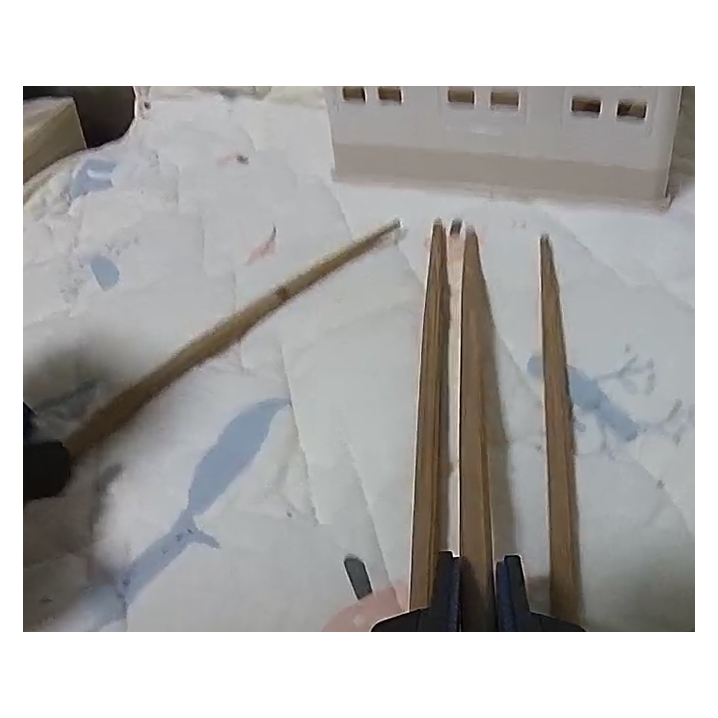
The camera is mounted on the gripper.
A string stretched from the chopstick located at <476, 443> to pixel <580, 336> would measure 6.7 centimetres.
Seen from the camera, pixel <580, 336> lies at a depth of 20.4 centimetres.
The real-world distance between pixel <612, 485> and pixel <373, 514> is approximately 6.8 centimetres.
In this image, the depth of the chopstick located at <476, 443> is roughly 16.7 centimetres.
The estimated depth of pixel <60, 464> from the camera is 16.9 centimetres.
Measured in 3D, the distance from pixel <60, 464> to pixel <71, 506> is 2.3 centimetres.
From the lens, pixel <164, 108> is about 47.4 centimetres away.
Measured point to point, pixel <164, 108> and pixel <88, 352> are 31.4 centimetres apart.
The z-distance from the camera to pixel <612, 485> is 15.3 centimetres.
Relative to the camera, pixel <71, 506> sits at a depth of 18.3 centimetres.
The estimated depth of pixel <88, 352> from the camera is 25.1 centimetres.
